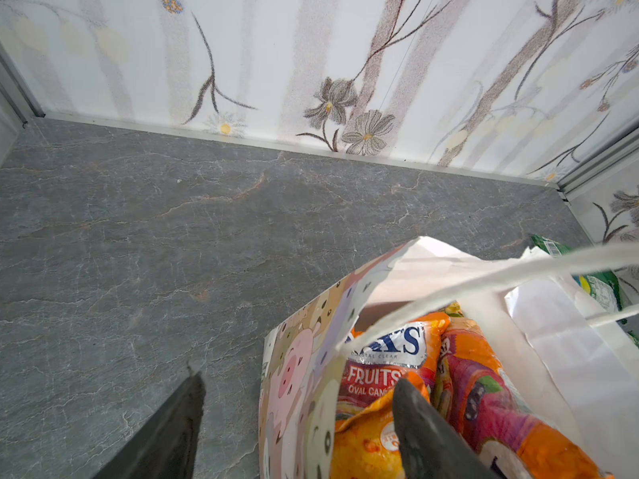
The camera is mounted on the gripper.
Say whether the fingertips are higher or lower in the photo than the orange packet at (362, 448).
higher
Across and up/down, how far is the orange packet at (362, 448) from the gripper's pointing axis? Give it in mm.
right: 33, down: 59
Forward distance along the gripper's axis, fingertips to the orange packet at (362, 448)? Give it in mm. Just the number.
13
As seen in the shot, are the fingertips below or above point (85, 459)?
above
